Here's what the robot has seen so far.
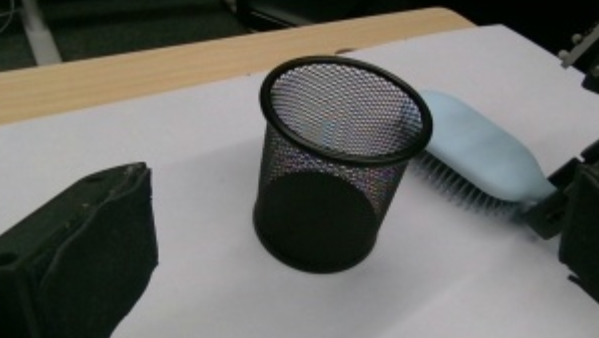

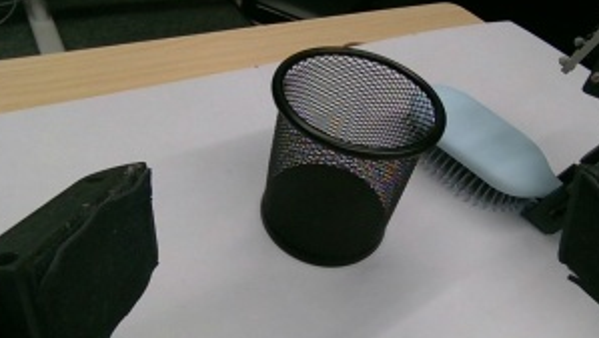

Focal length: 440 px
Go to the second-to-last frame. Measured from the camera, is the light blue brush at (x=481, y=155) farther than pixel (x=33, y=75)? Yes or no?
No
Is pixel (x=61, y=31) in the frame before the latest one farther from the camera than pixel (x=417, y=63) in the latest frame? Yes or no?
Yes
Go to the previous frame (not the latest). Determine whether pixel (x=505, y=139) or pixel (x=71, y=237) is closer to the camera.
Pixel (x=71, y=237)
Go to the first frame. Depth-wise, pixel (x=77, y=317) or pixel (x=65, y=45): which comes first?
Pixel (x=77, y=317)
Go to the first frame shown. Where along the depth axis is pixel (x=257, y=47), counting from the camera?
48.4 cm
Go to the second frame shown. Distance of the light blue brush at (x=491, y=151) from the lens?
30.2 cm
